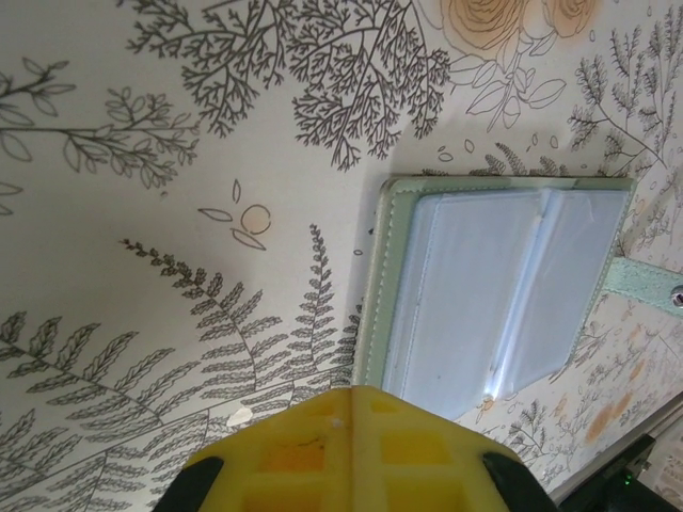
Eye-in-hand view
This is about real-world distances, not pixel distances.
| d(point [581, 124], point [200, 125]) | 146 millimetres |
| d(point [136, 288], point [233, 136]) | 38 millimetres |
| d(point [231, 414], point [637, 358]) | 350 millimetres |
